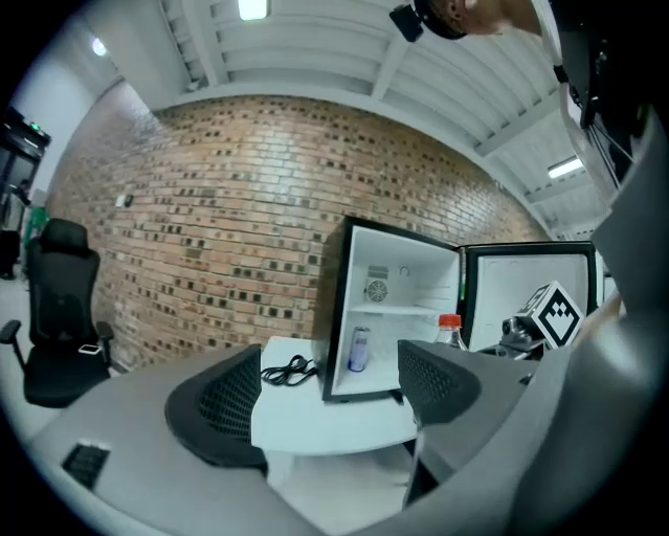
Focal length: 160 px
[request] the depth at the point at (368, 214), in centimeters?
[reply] 91.1 centimeters
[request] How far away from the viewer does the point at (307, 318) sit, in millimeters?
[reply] 815 millimeters
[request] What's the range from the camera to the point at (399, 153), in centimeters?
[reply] 100.2 centimeters
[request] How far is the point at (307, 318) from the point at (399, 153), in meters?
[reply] 1.334 meters
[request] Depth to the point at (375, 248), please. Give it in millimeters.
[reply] 490 millimeters
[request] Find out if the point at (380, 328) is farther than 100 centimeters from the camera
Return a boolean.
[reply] false
